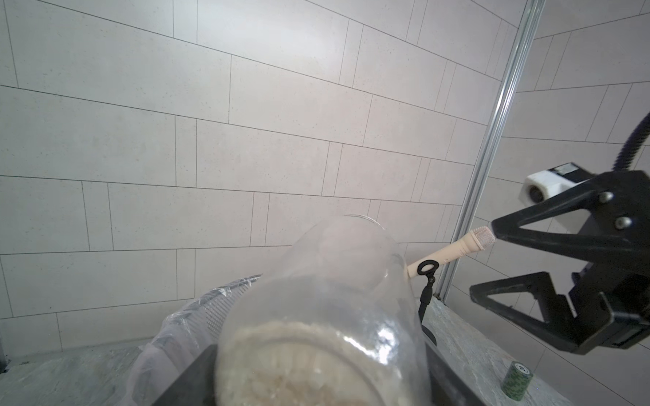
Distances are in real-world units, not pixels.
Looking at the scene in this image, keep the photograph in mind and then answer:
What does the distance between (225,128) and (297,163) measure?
0.568ft

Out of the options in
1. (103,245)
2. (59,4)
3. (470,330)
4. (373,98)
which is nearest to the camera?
(59,4)

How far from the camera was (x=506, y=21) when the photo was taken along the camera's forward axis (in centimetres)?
73.0

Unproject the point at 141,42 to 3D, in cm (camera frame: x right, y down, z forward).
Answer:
(-32.6, -26.7, 43.2)

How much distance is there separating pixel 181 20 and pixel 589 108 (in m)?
0.95

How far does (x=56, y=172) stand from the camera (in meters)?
0.43

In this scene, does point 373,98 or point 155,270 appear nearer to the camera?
point 155,270

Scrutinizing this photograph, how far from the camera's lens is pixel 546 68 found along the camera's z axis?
2.374 ft

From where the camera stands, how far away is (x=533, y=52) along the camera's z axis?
0.75 metres

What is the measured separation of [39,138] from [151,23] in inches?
10.76

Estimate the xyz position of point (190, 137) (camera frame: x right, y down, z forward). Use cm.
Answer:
(-27.5, -12.3, 49.2)

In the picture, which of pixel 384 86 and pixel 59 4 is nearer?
pixel 59 4

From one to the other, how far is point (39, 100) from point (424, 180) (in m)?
0.87

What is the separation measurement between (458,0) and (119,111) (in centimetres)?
81.5

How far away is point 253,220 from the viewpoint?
585 millimetres

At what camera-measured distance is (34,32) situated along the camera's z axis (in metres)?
0.39

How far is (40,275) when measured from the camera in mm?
451

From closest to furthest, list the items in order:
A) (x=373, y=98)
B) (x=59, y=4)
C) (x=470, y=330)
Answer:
(x=59, y=4) < (x=373, y=98) < (x=470, y=330)

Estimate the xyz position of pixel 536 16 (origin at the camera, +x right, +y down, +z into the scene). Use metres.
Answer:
(0.604, -0.498, 0.740)

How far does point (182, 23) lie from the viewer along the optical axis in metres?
0.45

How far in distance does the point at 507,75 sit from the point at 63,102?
109.1 cm

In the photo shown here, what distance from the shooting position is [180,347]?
0.20 m

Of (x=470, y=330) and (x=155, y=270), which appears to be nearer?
(x=155, y=270)
